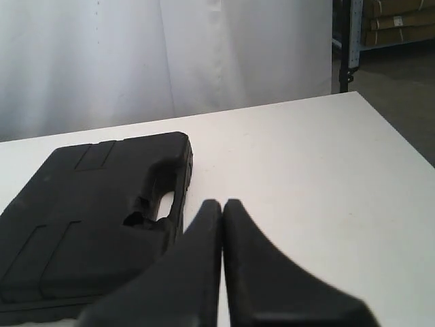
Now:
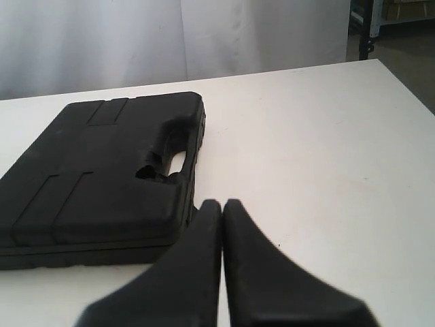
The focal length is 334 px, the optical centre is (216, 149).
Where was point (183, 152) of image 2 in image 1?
[171, 194]
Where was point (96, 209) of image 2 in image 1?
[84, 261]
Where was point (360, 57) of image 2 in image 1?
[341, 88]
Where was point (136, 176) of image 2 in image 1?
[124, 223]
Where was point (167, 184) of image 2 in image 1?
[155, 232]
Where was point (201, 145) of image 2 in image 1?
[189, 185]
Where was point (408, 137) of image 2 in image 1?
[388, 170]
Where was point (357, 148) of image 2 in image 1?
[340, 182]
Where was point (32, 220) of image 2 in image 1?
[20, 275]
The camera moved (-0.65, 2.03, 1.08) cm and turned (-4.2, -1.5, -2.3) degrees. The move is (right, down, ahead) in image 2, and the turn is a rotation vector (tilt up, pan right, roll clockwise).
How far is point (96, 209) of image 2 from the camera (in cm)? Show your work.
Same point in image 1: (84, 261)
Lens distortion: small
With the camera's turn undone = (84, 261) rotated by (4.2, 1.5, 2.3) degrees = (93, 228)
Disparity in y = 228 − 209 = 19 px
Pixels from centre = 228 − 149 = 79 px
Depth = (focal length × move down − pixels from centre × move ahead) / disparity = (334 × 2.03 − 79 × 1.08) / 19 = (678.02 − 85.32) / 19 = 592.7 / 19 = 31.2 cm
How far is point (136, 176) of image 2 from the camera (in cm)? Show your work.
Same point in image 1: (124, 223)
Lens distortion: small
With the camera's turn undone = (124, 223) rotated by (4.2, 1.5, 2.3) degrees = (132, 194)
Disparity in y = 194 − 176 = 18 px
Pixels from centre = 194 − 149 = 45 px
Depth = (focal length × move down − pixels from centre × move ahead) / disparity = (334 × 2.03 − 45 × 1.08) / 18 = (678.02 − 48.6) / 18 = 629.42 / 18 = 35.0 cm
